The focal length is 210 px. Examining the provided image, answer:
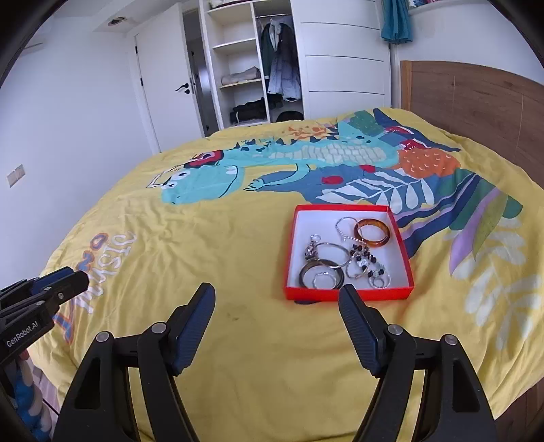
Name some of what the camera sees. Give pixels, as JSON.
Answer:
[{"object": "wooden headboard", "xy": [476, 99]}, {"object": "open wardrobe", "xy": [258, 68]}]

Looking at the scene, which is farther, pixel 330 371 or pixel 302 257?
pixel 302 257

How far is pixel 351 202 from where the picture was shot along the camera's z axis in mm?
478

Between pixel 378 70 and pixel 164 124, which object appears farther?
pixel 164 124

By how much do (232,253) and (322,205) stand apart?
0.690 ft

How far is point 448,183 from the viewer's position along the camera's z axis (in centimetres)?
41.4

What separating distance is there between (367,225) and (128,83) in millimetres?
2734

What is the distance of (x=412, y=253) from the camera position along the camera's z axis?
337 millimetres

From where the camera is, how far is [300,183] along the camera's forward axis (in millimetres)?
577

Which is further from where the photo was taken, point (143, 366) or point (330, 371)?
point (330, 371)

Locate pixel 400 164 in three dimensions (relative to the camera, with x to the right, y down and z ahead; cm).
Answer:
(41.3, -22.5, 59.0)

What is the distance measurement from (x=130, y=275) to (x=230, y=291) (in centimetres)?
26.0

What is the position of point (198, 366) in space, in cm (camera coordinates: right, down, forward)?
(-11.2, 19.2, 24.0)

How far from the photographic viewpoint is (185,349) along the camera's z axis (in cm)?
6.8

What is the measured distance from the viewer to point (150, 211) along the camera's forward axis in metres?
0.583

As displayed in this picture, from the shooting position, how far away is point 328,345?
24.9 cm

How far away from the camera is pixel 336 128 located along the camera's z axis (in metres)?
0.962

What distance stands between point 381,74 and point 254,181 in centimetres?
150.4
